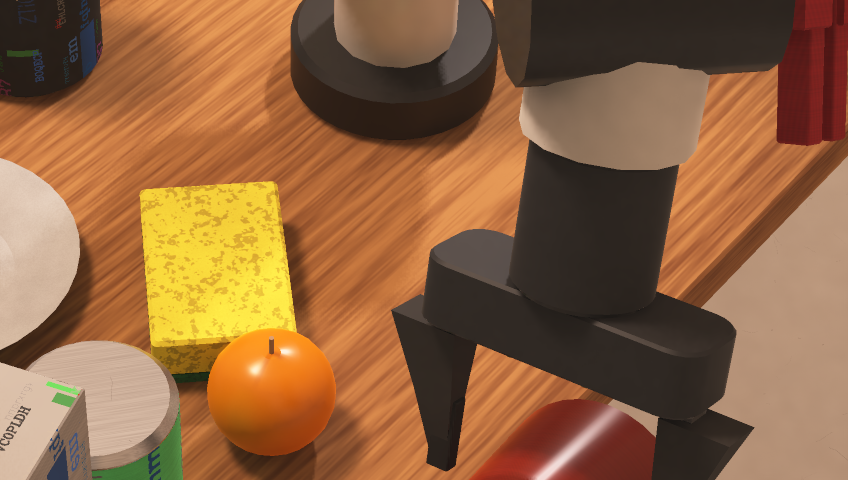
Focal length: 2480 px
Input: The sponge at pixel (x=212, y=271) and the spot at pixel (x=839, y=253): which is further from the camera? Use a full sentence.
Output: Of the sponge at pixel (x=212, y=271) and the spot at pixel (x=839, y=253), the one farther from the camera is the spot at pixel (x=839, y=253).
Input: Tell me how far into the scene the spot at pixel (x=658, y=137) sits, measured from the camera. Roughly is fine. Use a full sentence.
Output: The estimated depth of the spot at pixel (x=658, y=137) from the camera is 0.9 meters.
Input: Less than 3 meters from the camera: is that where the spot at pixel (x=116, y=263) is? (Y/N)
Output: Y
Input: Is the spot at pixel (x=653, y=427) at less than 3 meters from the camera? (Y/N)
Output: Y
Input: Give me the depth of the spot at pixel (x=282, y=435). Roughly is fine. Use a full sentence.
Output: The estimated depth of the spot at pixel (x=282, y=435) from the camera is 1.2 meters.
